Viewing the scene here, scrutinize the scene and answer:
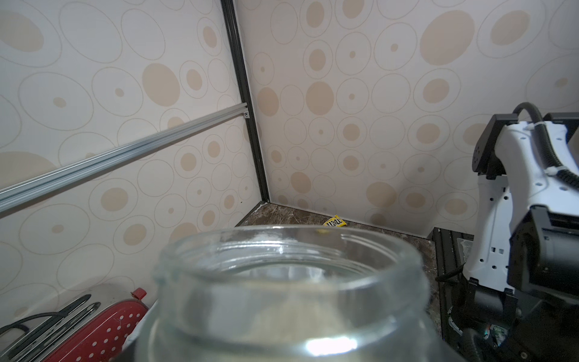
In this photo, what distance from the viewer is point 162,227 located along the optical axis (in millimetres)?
639

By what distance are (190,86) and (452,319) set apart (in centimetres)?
92.4

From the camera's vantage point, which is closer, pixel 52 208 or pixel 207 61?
pixel 52 208

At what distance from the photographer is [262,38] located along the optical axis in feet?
2.388

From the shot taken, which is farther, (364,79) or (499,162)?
(364,79)

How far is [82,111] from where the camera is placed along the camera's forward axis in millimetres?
451

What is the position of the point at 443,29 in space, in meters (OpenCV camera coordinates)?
(0.381, -0.347, 0.492)

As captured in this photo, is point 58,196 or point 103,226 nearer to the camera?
point 58,196

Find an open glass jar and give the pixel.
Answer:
(291, 282)

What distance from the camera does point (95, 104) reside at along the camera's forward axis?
0.468 meters

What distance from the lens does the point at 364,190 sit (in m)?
0.782

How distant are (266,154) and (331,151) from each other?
320 mm

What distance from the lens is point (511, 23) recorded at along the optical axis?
0.438 meters

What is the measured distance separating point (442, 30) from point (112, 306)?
94.7 cm

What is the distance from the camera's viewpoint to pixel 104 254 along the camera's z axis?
0.520 m

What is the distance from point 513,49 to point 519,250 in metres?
0.482

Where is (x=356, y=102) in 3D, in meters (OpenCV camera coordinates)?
(0.228, -0.241, 0.660)

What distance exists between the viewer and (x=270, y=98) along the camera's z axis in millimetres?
815
